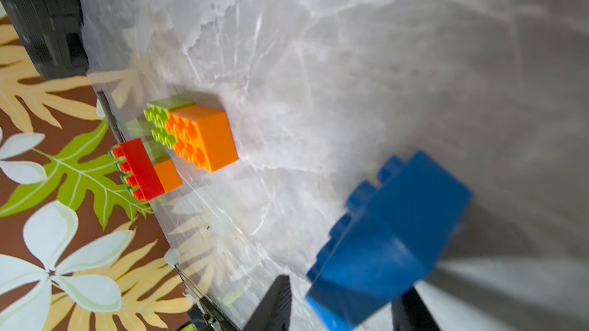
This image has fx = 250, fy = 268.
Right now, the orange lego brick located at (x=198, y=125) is 11.5 centimeters from the gripper tips.
